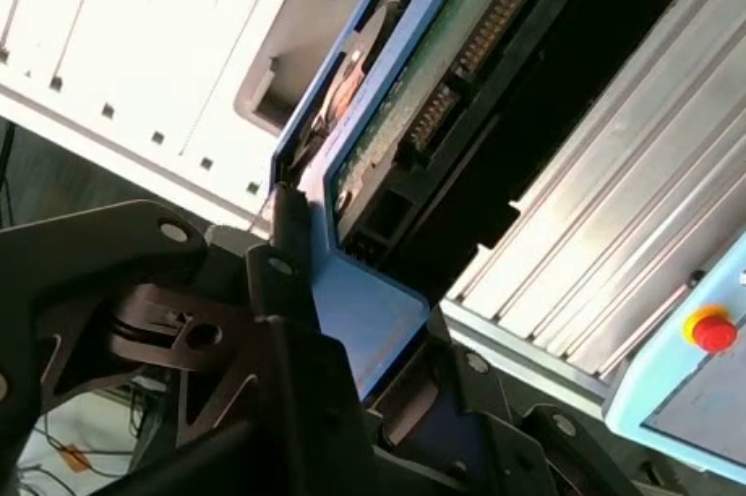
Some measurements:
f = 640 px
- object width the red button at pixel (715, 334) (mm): 30
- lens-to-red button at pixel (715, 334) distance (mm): 494
